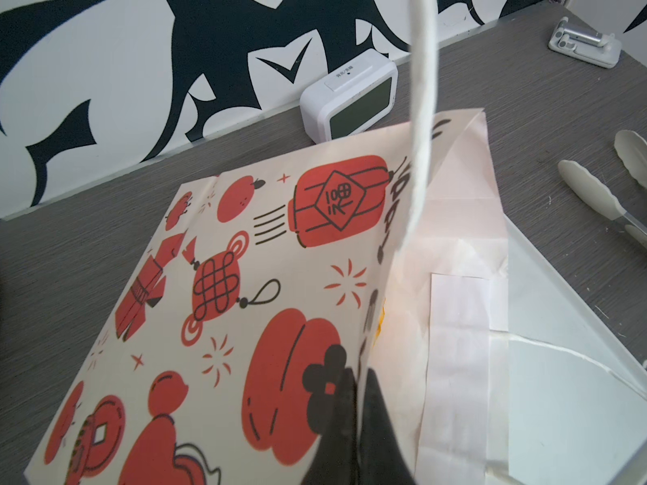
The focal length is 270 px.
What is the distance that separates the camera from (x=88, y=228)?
0.380 meters

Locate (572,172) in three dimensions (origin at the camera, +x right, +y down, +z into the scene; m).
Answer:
(0.327, -0.086, 0.315)

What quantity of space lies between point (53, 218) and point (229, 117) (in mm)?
255

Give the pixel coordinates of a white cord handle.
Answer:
(423, 125)

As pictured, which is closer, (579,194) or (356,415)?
(356,415)

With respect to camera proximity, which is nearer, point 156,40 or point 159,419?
point 159,419

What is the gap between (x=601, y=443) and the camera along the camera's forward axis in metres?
0.233

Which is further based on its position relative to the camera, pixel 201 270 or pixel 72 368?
pixel 72 368

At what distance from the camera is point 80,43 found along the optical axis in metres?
0.310

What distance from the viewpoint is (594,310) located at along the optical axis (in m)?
0.275

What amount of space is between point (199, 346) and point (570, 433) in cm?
33.5

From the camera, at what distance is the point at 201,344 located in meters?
0.160

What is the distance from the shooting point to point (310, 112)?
0.332 m

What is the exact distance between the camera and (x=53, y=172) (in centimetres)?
40.6

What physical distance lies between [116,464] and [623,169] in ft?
1.956

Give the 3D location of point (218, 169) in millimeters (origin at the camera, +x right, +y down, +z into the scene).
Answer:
(-143, -97, 395)

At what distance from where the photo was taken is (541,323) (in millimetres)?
275

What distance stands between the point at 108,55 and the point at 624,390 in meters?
0.642
